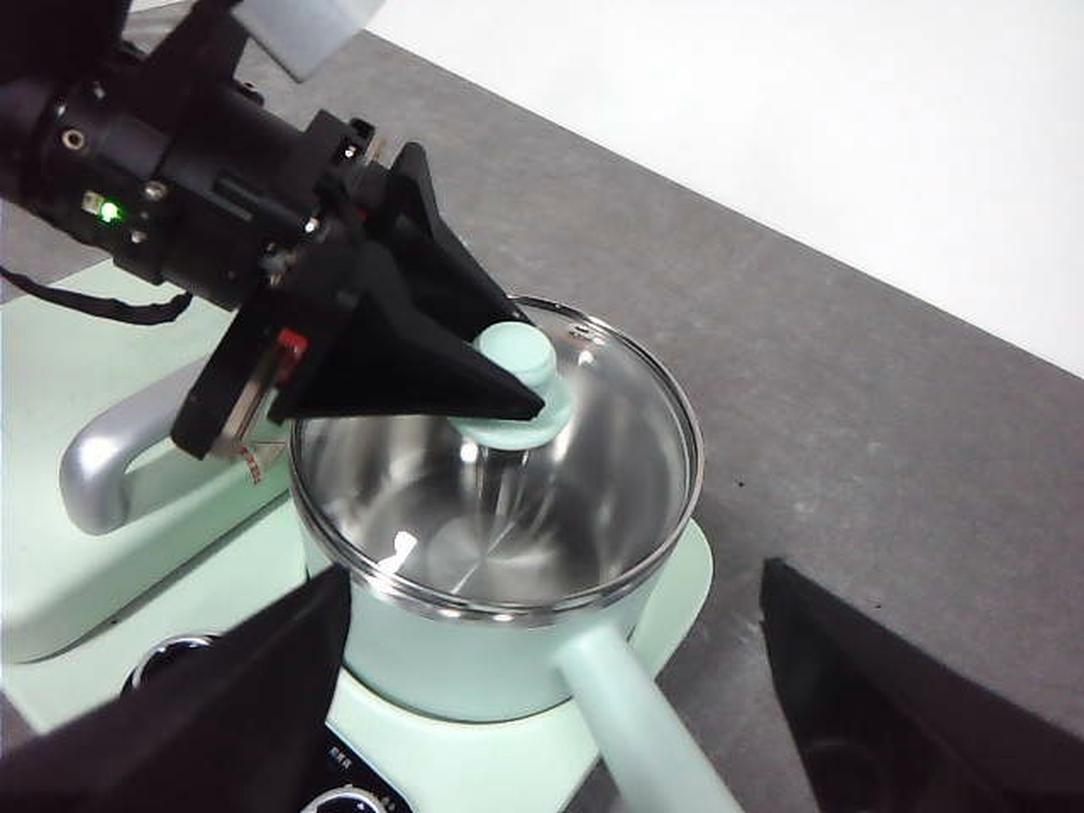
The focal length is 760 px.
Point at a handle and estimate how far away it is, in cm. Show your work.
Position in the image: (661, 769)
Opposite edges: (606, 759), (675, 713)
Apparent size = sqrt((675 - 606)**2 + (759 - 713)**2) = 83 px
Actual size ~ 2.7 cm
Depth = focal length * actual size / apparent size = 760 * 2.7 / 83 = 24.7 cm
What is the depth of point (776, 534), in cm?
46.5
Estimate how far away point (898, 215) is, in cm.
63.8
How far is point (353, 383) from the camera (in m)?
0.229
